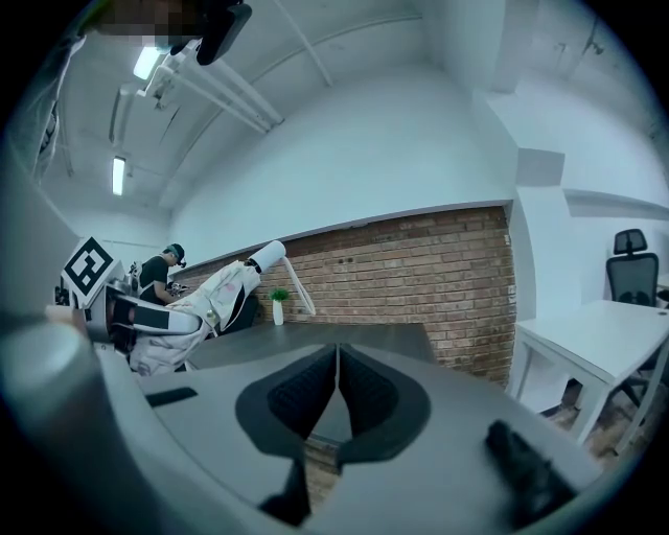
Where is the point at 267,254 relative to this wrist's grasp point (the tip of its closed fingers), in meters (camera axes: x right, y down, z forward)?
(-0.113, -0.074, 0.148)

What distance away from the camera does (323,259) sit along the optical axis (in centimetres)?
117.6

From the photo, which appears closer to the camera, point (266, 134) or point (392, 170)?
point (392, 170)

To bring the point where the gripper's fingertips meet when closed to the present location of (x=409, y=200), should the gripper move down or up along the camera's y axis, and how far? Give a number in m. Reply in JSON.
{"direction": "up", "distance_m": 0.442}

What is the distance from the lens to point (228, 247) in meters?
1.48

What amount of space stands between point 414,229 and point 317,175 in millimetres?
802

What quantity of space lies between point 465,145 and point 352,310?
1.35m

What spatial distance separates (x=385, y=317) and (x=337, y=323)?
0.35 meters

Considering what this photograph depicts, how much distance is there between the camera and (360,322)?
41.01 inches

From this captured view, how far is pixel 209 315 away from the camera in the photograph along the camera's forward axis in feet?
0.57

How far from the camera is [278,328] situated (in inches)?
41.43

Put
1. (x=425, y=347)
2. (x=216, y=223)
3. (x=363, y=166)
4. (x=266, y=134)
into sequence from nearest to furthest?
(x=425, y=347) < (x=363, y=166) < (x=266, y=134) < (x=216, y=223)

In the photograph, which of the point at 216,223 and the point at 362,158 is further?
the point at 216,223

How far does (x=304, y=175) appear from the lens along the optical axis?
1132mm

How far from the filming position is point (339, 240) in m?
1.13

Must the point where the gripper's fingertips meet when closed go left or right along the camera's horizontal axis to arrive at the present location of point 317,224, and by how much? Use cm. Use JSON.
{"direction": "left", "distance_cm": 13.4}

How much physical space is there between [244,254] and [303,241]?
786 mm

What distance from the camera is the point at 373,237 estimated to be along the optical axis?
104.0 cm

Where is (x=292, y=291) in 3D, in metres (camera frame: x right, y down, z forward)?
(-0.379, 0.200, 1.274)

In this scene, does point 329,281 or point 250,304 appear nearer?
point 329,281

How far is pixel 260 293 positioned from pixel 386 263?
46.06 inches

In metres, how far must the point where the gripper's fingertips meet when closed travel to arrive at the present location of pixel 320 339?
0.80

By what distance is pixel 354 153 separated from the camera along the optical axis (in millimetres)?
977

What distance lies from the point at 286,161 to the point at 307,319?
4.525ft

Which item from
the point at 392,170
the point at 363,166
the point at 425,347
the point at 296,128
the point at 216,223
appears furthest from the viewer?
the point at 216,223

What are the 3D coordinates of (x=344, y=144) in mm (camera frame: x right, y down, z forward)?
(50, -922, 1014)

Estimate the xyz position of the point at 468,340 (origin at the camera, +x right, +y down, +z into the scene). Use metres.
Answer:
(0.817, 0.457, 0.764)
